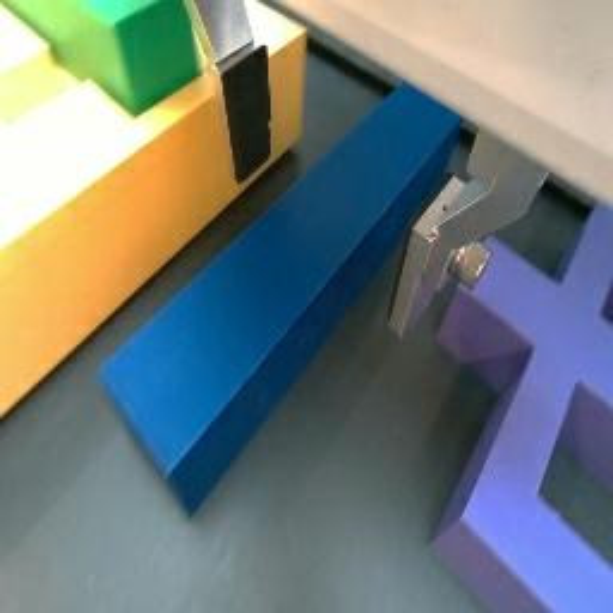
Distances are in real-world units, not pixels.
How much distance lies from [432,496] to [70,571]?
12.9cm

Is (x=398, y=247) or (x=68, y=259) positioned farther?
(x=398, y=247)

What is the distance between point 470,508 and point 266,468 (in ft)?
0.235

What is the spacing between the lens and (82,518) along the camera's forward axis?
0.131m

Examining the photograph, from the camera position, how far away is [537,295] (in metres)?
0.153

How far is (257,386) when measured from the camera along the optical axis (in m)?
0.129

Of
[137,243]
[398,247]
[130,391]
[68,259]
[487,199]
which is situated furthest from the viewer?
[398,247]

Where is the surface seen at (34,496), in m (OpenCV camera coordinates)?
(-0.096, 0.052, 0.133)

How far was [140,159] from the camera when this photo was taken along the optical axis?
14.6 cm

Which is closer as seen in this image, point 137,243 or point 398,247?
point 137,243

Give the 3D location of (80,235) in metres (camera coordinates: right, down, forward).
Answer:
(-0.082, -0.020, 0.139)

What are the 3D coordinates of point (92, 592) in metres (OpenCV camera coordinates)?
(-0.068, 0.070, 0.121)

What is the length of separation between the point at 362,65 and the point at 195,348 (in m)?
0.217

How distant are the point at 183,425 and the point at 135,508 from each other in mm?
43

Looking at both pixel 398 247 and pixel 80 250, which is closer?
pixel 80 250

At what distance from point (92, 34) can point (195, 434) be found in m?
0.125

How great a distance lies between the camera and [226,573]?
0.126 m

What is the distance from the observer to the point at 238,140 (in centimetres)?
16.3

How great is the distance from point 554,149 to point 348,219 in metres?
0.102

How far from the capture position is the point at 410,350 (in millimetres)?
172

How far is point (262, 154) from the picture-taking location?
173 mm

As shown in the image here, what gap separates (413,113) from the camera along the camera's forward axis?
197 millimetres

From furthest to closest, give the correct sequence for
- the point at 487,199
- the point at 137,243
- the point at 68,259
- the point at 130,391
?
the point at 137,243
the point at 68,259
the point at 130,391
the point at 487,199
